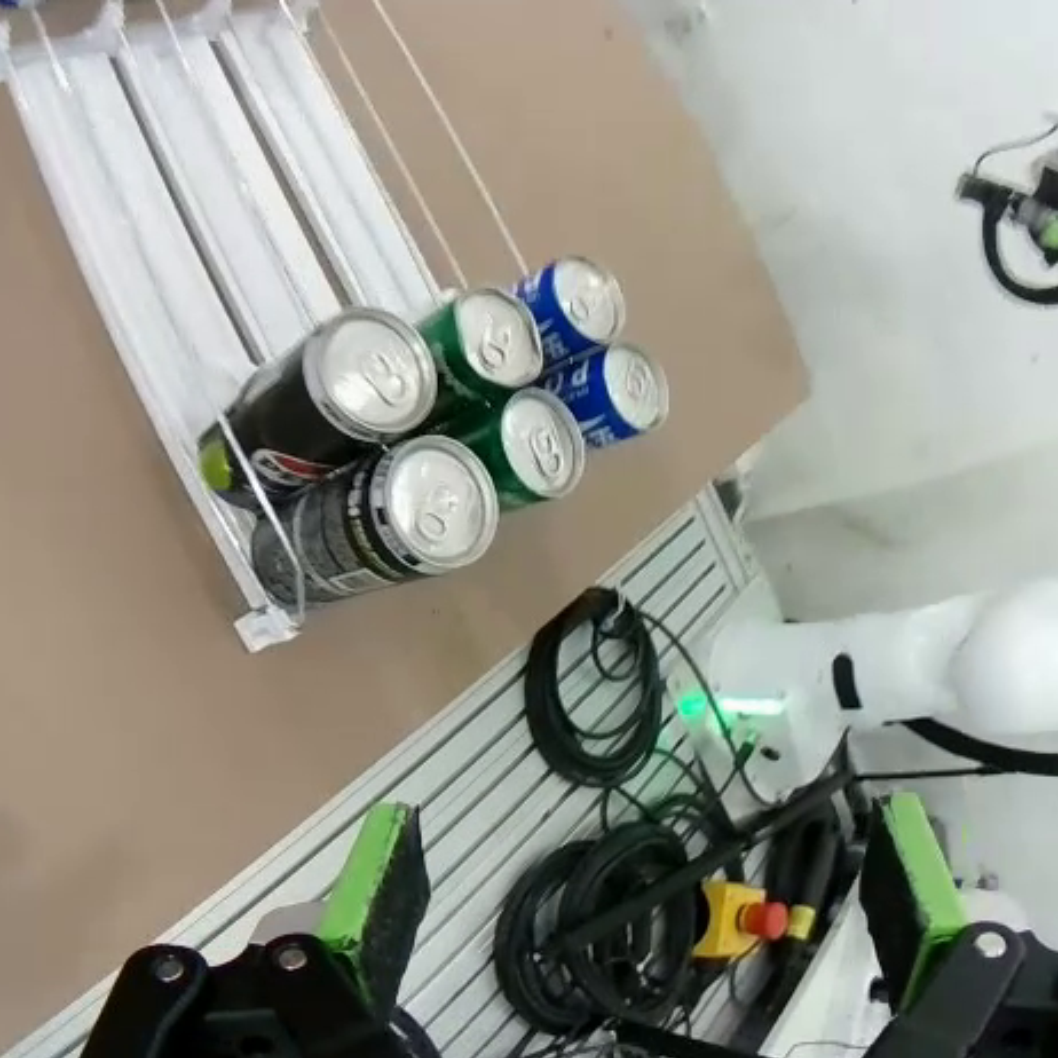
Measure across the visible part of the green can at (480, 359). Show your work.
Actual size: about 5.3 cm
Edges: (470, 292), (488, 405)
Apparent size = sqrt((488 - 470)^2 + (405 - 292)^2) = 114 px
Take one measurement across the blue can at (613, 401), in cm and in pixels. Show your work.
Actual size: about 5.0 cm
Edges: (589, 352), (631, 436)
Apparent size = sqrt((631 - 589)^2 + (436 - 352)^2) = 94 px
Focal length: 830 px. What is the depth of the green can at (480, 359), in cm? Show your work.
Distance = focal length * actual size / apparent size = 830 * 5.3 / 114 = 38.6 cm
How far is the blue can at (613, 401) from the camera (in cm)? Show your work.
Distance = focal length * actual size / apparent size = 830 * 5.0 / 94 = 44.1 cm
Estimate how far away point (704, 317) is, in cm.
74.3
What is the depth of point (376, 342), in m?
0.316
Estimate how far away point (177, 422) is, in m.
0.394
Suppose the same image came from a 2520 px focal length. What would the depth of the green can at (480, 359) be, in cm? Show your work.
Distance = focal length * actual size / apparent size = 2520 * 5.3 / 114 = 117.2 cm
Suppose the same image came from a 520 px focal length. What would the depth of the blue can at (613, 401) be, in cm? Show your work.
Distance = focal length * actual size / apparent size = 520 * 5.0 / 94 = 27.7 cm
